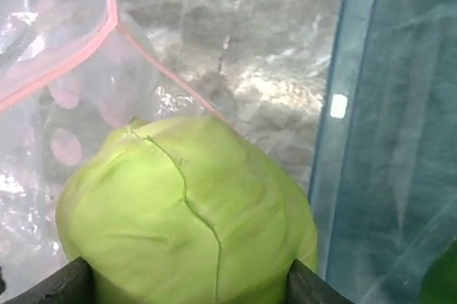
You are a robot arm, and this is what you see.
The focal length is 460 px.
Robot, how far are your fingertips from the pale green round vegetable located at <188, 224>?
3.1 centimeters

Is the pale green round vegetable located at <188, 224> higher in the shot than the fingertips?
yes

